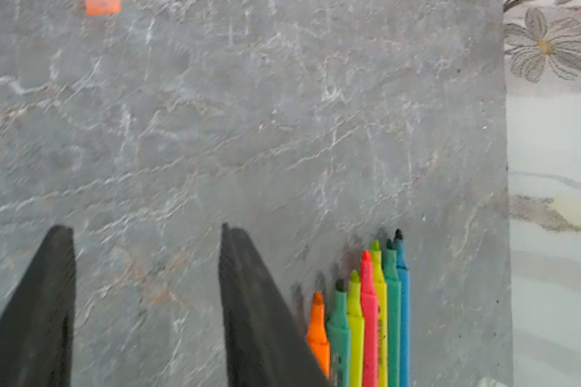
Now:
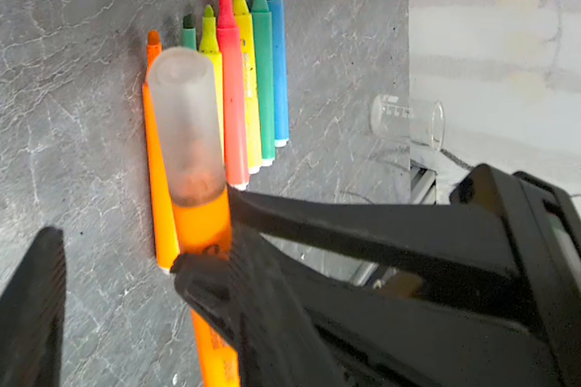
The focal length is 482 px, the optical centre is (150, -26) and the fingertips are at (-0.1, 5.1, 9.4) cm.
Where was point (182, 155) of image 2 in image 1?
out of view
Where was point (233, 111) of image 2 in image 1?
[369, 379]
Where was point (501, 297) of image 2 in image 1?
out of view
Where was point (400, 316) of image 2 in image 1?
out of view
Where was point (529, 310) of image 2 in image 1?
out of view
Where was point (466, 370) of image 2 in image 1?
out of view
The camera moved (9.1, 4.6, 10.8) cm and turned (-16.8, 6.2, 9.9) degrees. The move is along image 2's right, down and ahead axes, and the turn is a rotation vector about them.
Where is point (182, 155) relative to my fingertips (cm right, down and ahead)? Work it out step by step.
In image 1: out of view, so can't triangulate
Depth ≈ 11.2 cm
Right of the camera ≈ 0.7 cm
Down from the camera ≈ 3.9 cm
Offset = (right, down, depth) - fingertips = (0.7, 3.9, 11.2) - (-0.1, 5.1, 9.4) = (0.8, -1.2, 1.8) cm
Between the fingers? no
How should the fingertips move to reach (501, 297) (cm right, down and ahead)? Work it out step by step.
In image 1: out of view, so can't triangulate
Depth ≈ 11.8 cm
Right of the camera ≈ 8.6 cm
Down from the camera ≈ 7.4 cm
Offset = (right, down, depth) - fingertips = (8.6, 7.4, 11.8) - (-0.1, 5.1, 9.4) = (8.7, 2.3, 2.4) cm
Between the fingers? no
